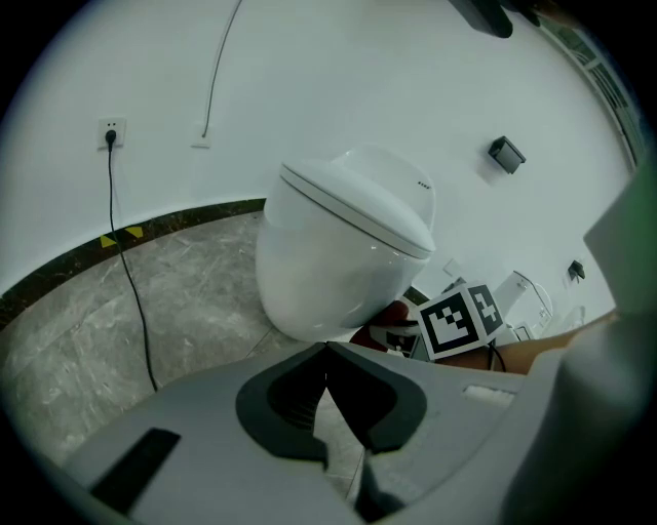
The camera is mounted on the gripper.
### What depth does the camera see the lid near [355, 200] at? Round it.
It's 16 cm away.

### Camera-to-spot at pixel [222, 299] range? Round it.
Roughly 43 cm.

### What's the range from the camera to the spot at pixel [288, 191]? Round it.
The camera is 19 cm from the spot at pixel [288, 191].

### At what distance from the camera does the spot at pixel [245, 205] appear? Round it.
It's about 84 cm away.

